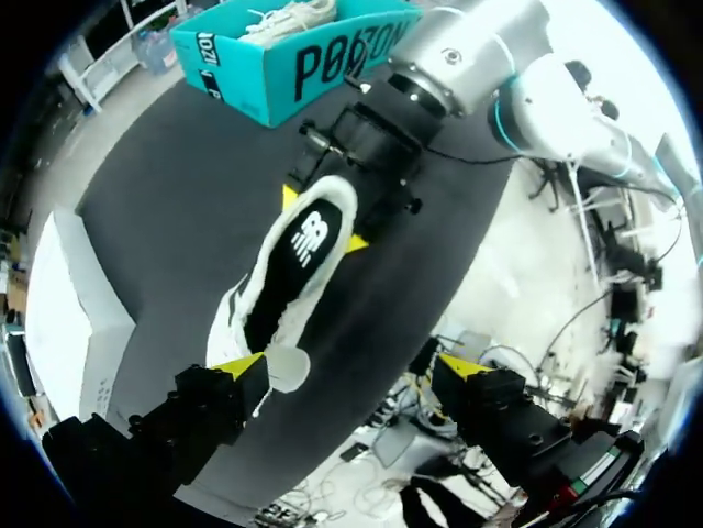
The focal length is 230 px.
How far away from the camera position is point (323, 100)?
1.060ft

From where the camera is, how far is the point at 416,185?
0.344 metres

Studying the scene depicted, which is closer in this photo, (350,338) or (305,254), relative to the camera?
(305,254)

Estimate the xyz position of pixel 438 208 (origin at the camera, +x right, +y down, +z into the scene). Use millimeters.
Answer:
(139, -101, 350)

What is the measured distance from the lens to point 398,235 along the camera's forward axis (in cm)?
32.9

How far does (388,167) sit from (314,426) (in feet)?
1.125

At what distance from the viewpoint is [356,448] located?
97.4 centimetres

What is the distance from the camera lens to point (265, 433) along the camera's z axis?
265mm

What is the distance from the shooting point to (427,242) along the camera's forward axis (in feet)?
1.114

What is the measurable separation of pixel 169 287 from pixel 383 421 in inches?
40.55

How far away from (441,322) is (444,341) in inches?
3.70

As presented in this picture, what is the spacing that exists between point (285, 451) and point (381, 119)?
438 mm

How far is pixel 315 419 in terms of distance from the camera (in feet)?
0.930

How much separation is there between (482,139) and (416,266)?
0.352 m

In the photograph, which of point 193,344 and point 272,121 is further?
point 272,121

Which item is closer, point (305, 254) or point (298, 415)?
point (305, 254)

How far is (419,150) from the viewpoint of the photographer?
173mm

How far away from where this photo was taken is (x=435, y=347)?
3.320ft

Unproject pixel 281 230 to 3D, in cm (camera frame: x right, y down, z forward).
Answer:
(-7.0, -3.9, 21.8)

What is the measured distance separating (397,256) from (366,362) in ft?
0.510

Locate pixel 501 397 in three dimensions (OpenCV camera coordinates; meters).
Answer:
(0.052, 0.044, 0.060)
